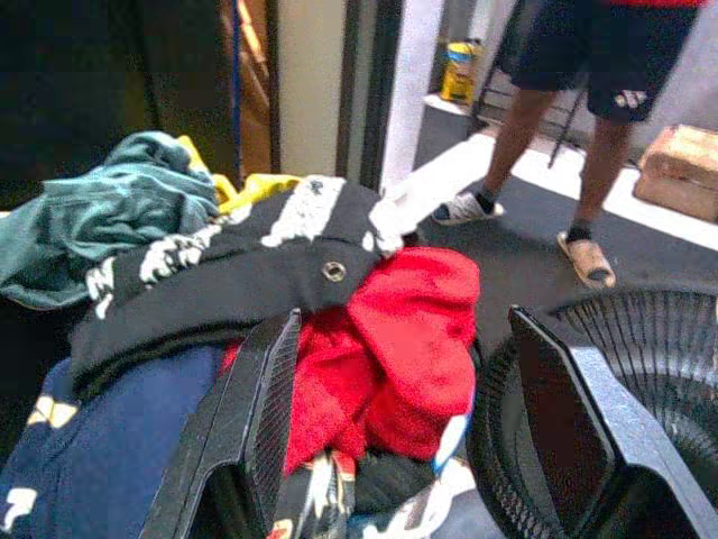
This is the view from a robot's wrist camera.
Tell me: the red garment near (403, 336) or the surface at (203, 413), which is nearer the camera?
the surface at (203, 413)
Length of the straight line joining the red garment near (403, 336) and the surface at (581, 418)?
211 mm
closest to cam between the surface at (581, 418) and the surface at (341, 107)?
the surface at (581, 418)
Tell me the distance between the surface at (89, 450) and the surface at (222, 459).
220 mm
how much deeper in the frame is the surface at (89, 450) than the surface at (222, 459)
171 mm
How far away from the viewer does the surface at (568, 457) sit?
79 mm
Give me the range from the camera to the surface at (71, 514).
223 mm
